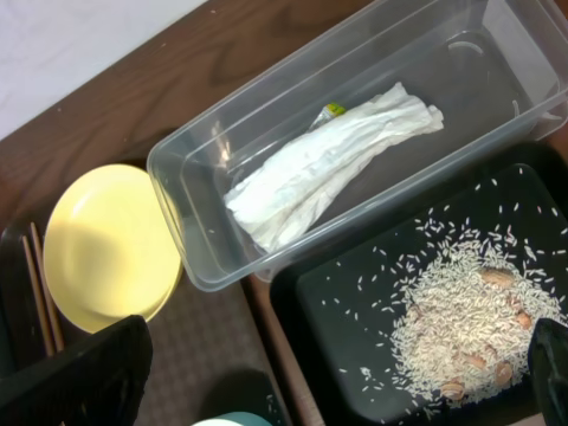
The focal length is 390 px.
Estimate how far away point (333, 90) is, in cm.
35.8
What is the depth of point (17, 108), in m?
0.467
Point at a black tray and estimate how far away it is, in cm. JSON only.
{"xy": [334, 339], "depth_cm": 36.5}
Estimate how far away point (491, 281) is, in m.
0.333
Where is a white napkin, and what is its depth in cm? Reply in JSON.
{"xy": [286, 193], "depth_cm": 34.8}
